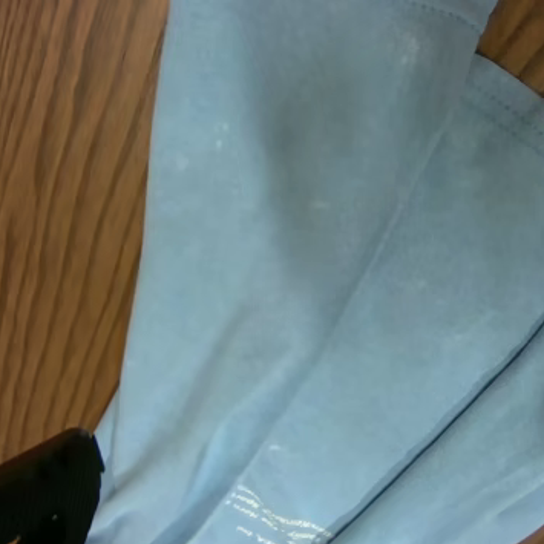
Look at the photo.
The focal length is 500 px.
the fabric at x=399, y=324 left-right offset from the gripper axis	right: 0.03 meters
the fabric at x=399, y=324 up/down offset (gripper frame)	down: 0.04 meters
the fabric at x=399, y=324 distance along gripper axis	0.11 meters
